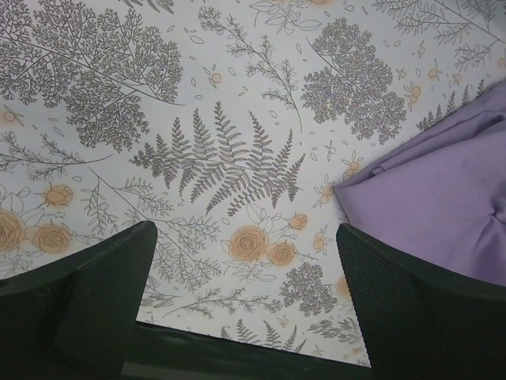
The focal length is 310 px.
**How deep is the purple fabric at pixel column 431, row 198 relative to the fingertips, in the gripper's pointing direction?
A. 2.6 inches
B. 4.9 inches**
B

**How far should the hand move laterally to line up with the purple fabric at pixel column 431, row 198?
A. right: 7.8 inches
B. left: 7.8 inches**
A

